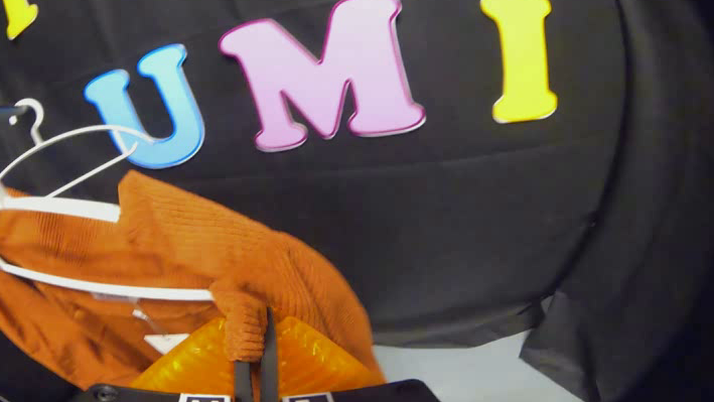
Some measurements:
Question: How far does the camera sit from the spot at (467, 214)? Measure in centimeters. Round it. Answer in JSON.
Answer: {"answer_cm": 77}

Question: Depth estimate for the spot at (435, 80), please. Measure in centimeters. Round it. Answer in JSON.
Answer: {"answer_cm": 58}

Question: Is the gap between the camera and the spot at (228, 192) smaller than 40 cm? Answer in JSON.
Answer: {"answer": false}

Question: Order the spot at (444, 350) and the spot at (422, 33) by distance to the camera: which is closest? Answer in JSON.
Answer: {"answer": "spot at (422, 33)"}

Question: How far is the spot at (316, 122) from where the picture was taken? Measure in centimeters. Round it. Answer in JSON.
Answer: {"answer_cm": 63}

